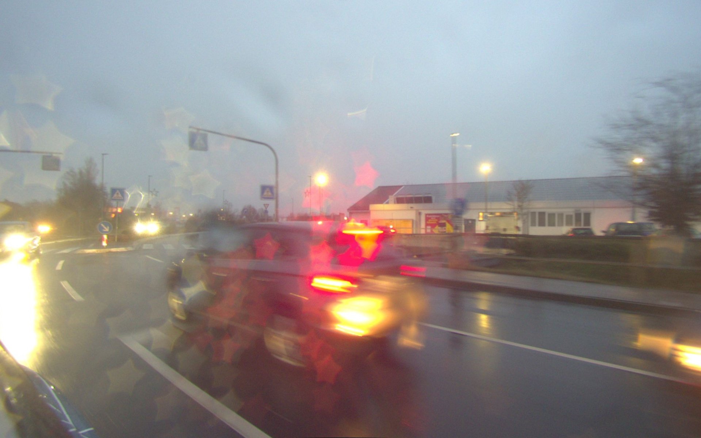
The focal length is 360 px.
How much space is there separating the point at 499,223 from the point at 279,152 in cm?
1559

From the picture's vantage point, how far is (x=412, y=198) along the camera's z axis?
47546 millimetres

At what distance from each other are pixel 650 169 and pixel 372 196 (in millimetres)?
50655

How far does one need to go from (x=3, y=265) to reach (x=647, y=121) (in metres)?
24.1

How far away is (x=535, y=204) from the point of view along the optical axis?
3962cm

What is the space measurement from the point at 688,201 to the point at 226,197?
36.3 meters

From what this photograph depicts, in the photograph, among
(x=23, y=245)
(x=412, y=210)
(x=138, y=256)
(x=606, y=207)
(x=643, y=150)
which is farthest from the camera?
(x=412, y=210)

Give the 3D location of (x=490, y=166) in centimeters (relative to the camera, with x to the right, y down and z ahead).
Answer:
(454, -156, 1136)

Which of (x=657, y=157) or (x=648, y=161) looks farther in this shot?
(x=657, y=157)

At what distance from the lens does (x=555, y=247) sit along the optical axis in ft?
50.7

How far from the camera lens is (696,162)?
1229 cm

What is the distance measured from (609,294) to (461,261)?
462 centimetres

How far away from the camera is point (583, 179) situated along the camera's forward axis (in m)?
15.8

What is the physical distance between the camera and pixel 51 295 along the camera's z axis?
300 inches

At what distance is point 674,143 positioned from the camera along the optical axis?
11705mm

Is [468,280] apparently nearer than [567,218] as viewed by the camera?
Yes

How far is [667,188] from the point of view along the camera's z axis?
42.6 feet

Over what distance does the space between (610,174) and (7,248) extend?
79.7ft

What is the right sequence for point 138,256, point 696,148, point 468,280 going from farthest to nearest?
point 138,256 > point 696,148 > point 468,280

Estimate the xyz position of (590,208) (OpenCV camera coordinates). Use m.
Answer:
(25.18, -0.88, 37.43)

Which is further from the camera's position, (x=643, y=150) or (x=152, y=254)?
(x=152, y=254)

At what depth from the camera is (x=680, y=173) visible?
11981 mm

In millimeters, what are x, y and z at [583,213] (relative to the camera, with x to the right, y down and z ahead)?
(24657, -457, 37677)
